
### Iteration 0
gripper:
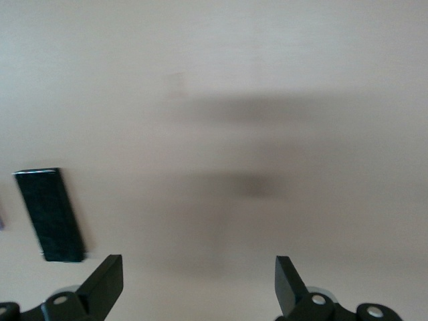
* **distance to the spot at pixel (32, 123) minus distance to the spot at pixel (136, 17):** 7 cm.

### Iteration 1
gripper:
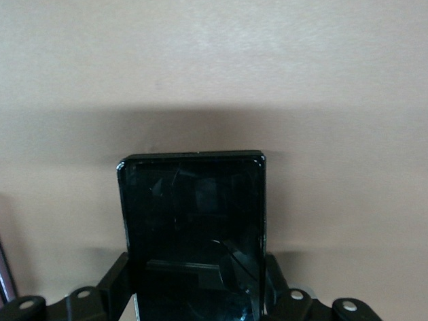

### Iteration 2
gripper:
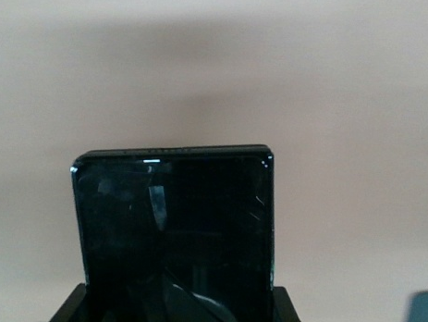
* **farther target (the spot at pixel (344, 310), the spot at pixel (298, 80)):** The spot at pixel (344, 310).
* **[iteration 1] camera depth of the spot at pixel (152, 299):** 14 cm.
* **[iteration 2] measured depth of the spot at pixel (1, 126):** 29 cm.
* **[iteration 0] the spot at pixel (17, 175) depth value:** 38 cm.
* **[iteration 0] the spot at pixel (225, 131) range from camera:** 31 cm.
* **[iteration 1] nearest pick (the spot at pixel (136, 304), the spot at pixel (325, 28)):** The spot at pixel (325, 28).
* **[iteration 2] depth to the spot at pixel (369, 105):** 30 cm.
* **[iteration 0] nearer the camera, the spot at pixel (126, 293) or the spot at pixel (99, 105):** The spot at pixel (99, 105).
